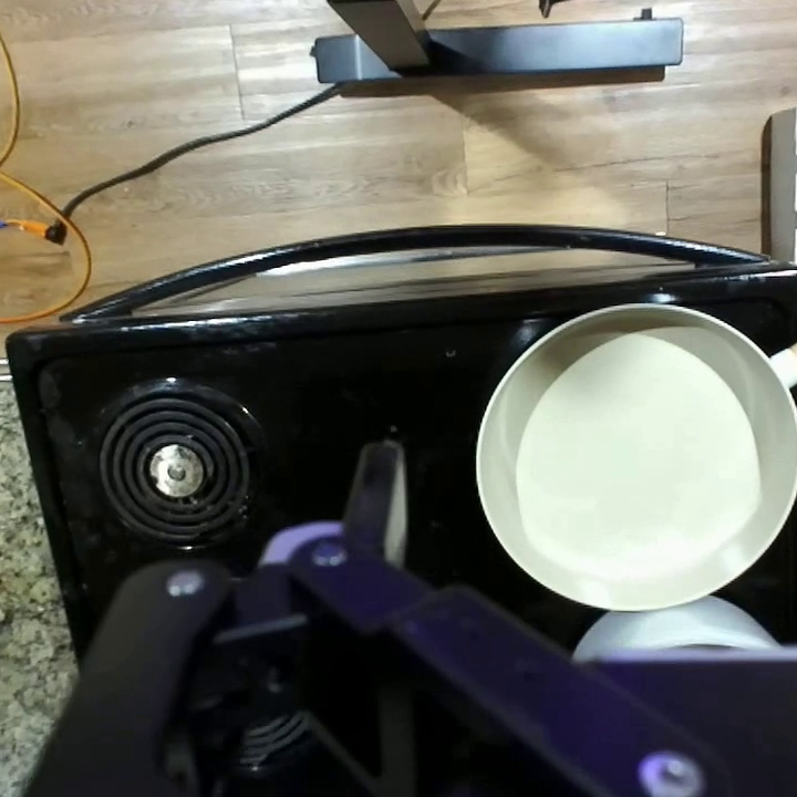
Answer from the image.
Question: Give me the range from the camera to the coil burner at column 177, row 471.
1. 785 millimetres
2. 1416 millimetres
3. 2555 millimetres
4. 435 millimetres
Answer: 1. 785 millimetres

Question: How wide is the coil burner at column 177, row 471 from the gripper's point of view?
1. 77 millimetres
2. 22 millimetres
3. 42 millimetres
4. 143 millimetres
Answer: 4. 143 millimetres

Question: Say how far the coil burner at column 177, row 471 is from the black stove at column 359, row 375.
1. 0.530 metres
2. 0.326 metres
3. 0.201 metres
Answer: 3. 0.201 metres

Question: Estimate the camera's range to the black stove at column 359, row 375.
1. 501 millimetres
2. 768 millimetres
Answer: 2. 768 millimetres

